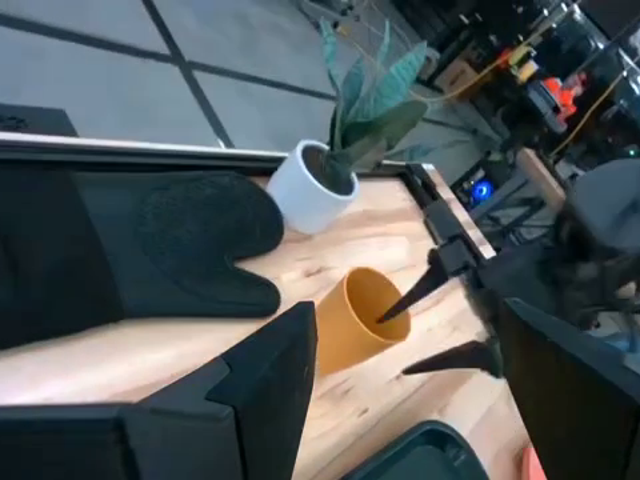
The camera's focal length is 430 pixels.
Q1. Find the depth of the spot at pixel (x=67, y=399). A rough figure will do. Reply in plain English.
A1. Somewhere near 301 mm.

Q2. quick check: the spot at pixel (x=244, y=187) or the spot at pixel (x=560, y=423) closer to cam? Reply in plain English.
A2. Should be the spot at pixel (x=560, y=423).

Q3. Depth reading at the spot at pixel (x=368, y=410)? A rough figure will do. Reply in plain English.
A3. About 446 mm from the camera.

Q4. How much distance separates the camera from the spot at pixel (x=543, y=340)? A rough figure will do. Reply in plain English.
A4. Somewhere near 78 mm.

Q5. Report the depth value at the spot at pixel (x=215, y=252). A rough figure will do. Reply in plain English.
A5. That's 432 mm.

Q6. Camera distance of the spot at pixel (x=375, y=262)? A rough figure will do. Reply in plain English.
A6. Around 616 mm.

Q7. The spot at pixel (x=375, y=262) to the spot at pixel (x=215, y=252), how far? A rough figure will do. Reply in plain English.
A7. Somewhere around 258 mm.

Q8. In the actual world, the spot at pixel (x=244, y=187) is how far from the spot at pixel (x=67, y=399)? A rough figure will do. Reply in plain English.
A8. Around 280 mm, point to point.

